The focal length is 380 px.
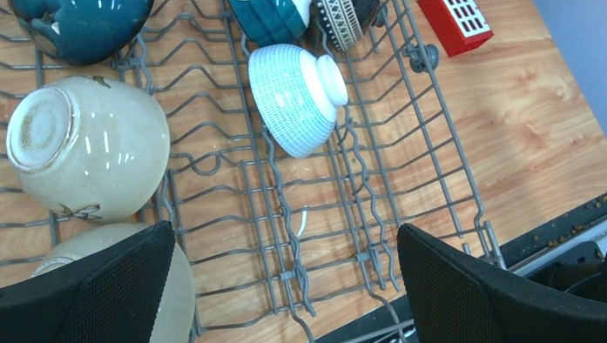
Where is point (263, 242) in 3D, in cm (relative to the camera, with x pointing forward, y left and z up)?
(36.1, 3.9, -6.9)

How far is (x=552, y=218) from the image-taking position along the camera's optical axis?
1.702ft

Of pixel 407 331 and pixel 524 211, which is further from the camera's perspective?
pixel 524 211

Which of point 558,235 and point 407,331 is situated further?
point 558,235

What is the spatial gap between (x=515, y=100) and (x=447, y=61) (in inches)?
4.91

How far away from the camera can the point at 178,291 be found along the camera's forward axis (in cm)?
24.8

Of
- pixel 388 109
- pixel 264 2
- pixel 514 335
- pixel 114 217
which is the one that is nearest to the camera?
pixel 514 335

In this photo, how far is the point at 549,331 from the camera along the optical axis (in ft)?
0.214

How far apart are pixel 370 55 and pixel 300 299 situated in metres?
0.315

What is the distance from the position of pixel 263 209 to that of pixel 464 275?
288 millimetres

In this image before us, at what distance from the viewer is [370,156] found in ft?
1.441

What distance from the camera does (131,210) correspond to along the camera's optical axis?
0.270m

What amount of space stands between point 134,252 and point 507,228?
485 millimetres

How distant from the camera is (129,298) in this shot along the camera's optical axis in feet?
0.349

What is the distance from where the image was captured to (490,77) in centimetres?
56.2

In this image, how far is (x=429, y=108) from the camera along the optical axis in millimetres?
498

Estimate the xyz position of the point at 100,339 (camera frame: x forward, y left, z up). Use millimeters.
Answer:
(90, 51, -42)

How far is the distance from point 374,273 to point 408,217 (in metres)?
0.076

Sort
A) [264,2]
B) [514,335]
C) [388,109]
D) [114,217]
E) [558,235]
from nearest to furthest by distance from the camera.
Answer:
[514,335]
[114,217]
[264,2]
[388,109]
[558,235]

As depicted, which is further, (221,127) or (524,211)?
(524,211)

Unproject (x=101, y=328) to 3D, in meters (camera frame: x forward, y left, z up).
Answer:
(0.090, 0.051, -0.040)

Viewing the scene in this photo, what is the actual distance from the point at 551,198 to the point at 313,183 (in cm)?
35.8

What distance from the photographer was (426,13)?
0.550 metres
